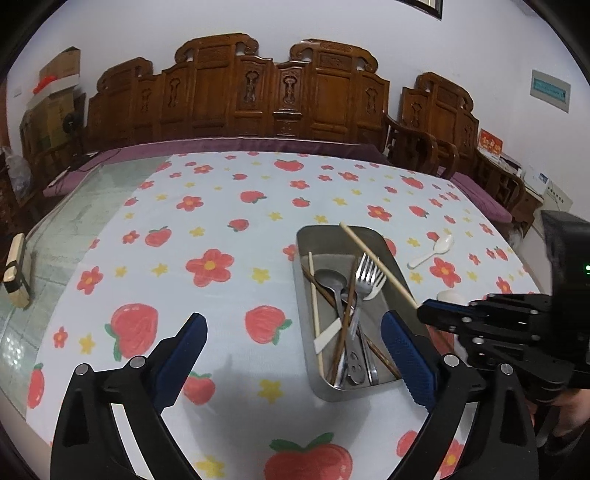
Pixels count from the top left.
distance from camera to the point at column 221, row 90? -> 40.1 in
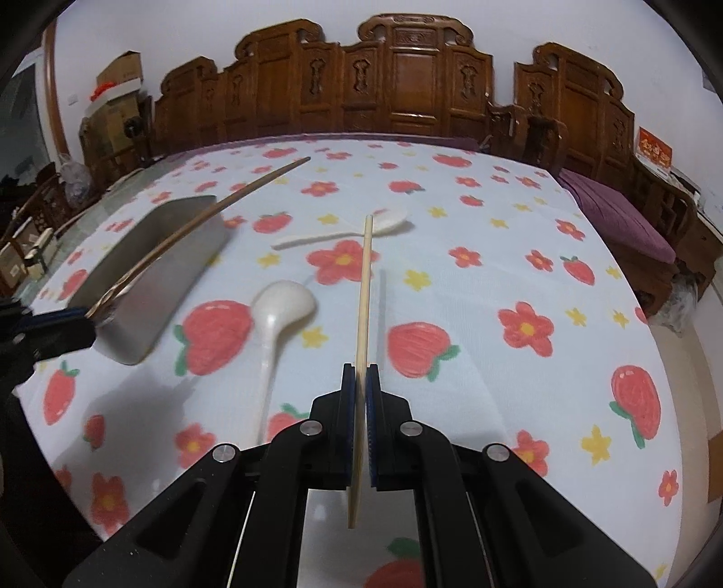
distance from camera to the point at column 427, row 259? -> 10.4 in
